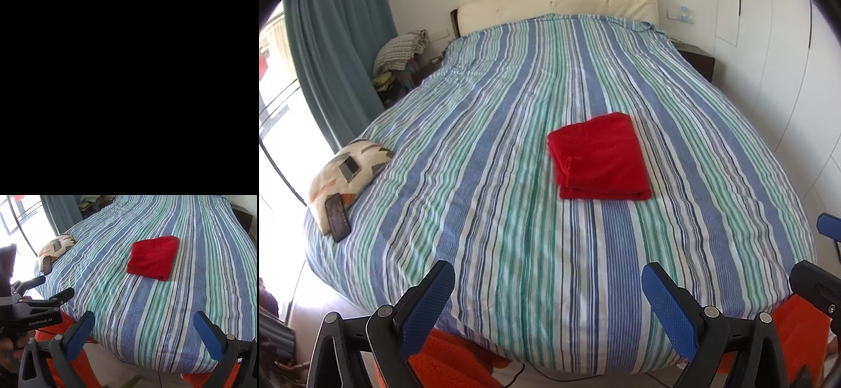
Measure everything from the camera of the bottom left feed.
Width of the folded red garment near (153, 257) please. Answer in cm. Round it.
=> roughly 20 centimeters
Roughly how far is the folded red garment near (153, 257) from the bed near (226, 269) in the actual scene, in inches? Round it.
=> I'd say 13 inches.
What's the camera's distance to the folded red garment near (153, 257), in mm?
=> Roughly 487 millimeters from the viewpoint.
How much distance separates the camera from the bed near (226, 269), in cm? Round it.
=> It's roughly 42 centimeters from the lens.
